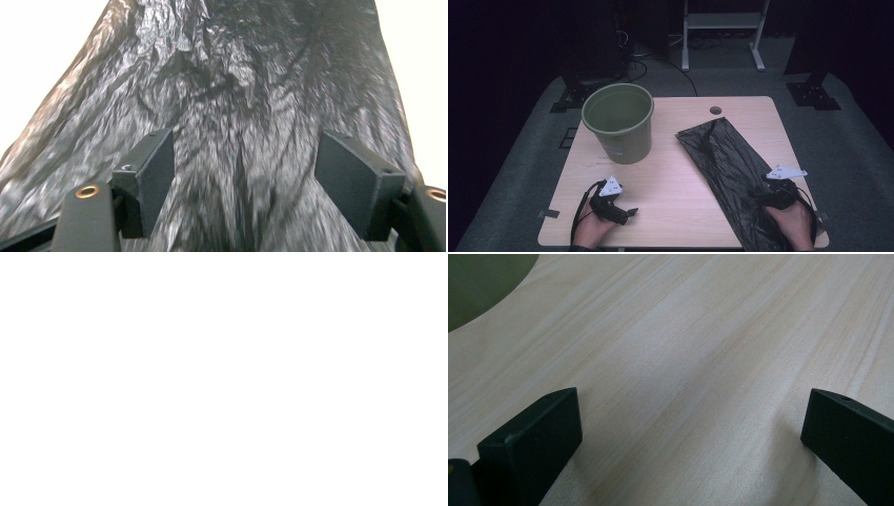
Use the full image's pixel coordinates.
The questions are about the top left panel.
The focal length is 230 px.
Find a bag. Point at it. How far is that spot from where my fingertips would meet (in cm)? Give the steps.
Where the fingertips would meet: pixel (240, 139), depth ≈ 11.2 cm
Bag: pixel (236, 79), depth ≈ 17.3 cm
Forward = object depth - fingertip depth = 17.3 - 11.2 = 6.1 cm
Right of the fingertips ≈ 0.2 cm
Down from the fingertips ≈ -4.2 cm
Straight-line distance = √(forward² + right² + down²) = √(6.1² + 0.2² + (-4.2)²) = 7.4 cm
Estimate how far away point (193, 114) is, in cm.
15.6
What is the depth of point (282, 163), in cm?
14.2
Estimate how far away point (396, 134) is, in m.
0.15
